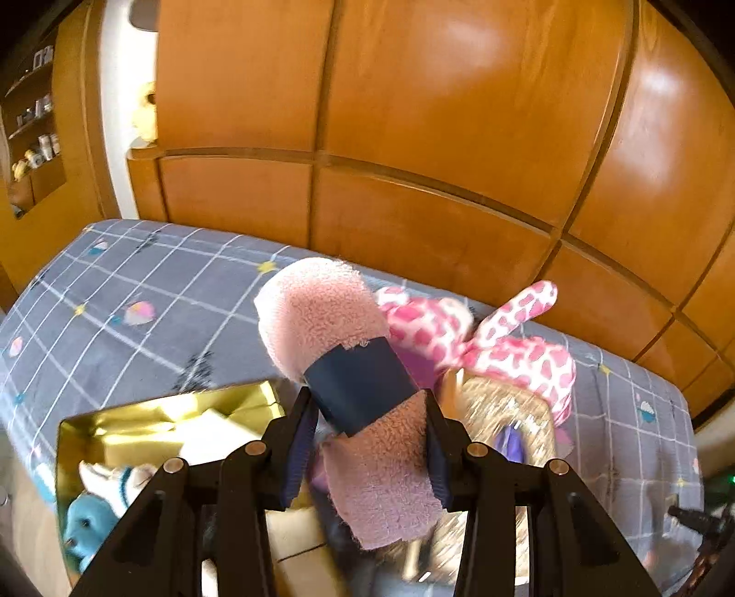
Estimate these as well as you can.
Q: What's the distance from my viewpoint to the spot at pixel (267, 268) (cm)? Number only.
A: 41.4
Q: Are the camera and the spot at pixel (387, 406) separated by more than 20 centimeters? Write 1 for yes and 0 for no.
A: 0
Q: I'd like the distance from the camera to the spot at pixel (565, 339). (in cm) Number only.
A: 41.7
